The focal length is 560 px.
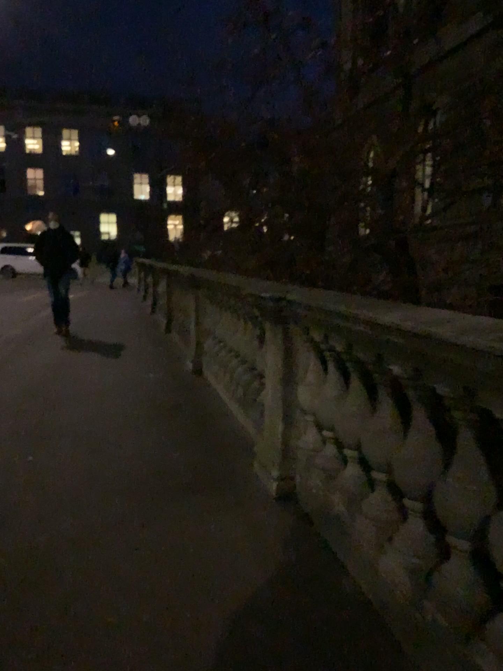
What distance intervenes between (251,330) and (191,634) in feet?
8.01

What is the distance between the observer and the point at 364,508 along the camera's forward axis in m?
2.20

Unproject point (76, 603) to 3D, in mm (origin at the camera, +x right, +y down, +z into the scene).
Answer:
(-639, 1006, 2059)

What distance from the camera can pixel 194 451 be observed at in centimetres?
354

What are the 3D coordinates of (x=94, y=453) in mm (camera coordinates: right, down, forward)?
(-976, 783, 3514)

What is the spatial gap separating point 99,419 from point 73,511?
145 centimetres

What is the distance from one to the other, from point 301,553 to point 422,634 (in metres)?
0.72

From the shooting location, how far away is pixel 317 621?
1915 millimetres

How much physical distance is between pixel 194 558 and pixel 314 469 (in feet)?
2.26

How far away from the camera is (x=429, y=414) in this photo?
1780mm

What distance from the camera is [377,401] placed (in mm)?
2141

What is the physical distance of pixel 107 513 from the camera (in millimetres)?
2730

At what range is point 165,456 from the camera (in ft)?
11.4

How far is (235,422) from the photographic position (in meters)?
4.03

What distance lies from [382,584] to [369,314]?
0.92 metres

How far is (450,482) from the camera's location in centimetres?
166

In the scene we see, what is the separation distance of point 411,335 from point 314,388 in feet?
3.80

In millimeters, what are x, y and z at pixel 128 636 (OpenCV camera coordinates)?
(-407, 1028, 1873)
